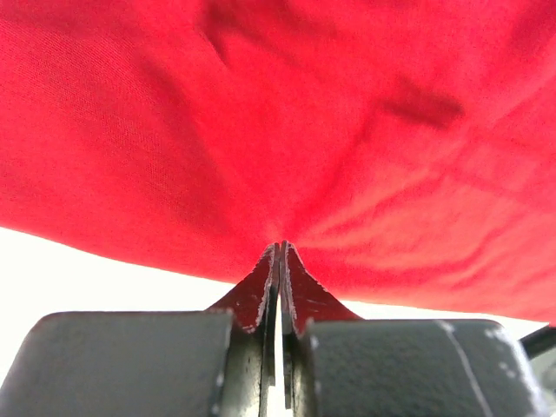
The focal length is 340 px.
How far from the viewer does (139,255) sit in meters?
0.17

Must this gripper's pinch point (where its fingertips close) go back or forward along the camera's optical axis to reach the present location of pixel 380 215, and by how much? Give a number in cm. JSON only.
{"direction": "forward", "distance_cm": 4.2}

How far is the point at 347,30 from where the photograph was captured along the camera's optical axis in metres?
0.14

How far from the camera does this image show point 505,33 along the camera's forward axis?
158 millimetres

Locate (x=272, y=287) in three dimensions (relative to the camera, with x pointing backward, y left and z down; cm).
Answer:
(-9.7, 0.3, 2.2)

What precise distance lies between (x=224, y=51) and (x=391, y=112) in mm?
84

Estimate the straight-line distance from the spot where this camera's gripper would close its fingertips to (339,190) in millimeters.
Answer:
48

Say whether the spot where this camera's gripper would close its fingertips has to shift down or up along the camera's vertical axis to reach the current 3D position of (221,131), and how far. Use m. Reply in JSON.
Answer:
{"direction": "up", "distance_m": 0.052}

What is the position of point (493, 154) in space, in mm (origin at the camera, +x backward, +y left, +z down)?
(-196, -122, -32)

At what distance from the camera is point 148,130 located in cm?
13.6

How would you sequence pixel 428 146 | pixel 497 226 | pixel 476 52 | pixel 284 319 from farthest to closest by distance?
pixel 497 226 → pixel 428 146 → pixel 476 52 → pixel 284 319

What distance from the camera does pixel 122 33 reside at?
4.62 inches

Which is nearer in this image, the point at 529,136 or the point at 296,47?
the point at 296,47

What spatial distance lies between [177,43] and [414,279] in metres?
0.19

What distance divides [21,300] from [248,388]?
0.16 meters

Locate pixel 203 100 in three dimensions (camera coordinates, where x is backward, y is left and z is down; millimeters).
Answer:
(-136, 32, -44)

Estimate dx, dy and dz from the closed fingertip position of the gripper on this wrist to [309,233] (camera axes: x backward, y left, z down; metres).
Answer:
(-0.034, -0.016, -0.006)

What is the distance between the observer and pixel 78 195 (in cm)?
13.9

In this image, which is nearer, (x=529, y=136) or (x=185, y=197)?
(x=185, y=197)

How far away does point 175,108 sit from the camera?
13.4cm

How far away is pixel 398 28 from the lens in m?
0.14

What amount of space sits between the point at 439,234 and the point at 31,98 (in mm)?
217

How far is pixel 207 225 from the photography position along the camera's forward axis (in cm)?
16.2

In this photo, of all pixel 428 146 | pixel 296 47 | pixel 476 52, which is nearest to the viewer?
pixel 296 47

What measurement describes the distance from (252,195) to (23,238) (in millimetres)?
103

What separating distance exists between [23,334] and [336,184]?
17.4 centimetres

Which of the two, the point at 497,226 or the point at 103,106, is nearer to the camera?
the point at 103,106
